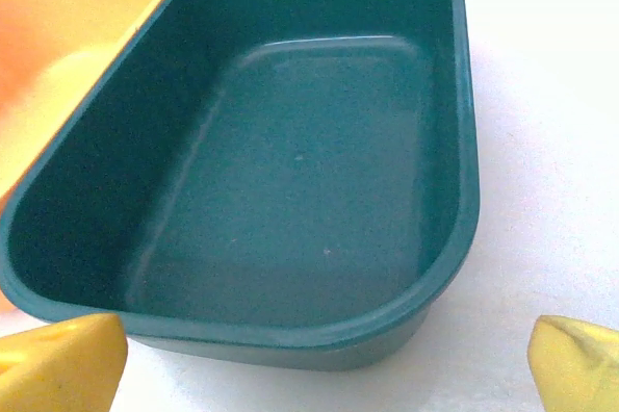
Input: how much further forward from the jaw tips to the dark teal tray seen at [257, 190]
In inches, please.
Output: approximately 4.8 inches
Input: The dark teal tray seen at [257, 190], relative to the gripper: left side or right side?
Output: left
Input: Lateral offset, tool tip to the orange bin seen at [60, 28] (inches)?
Output: left: 8.3 inches
Input: Depth estimate for the orange bin seen at [60, 28], please. In inches, please.
Output: approximately 12.6 inches
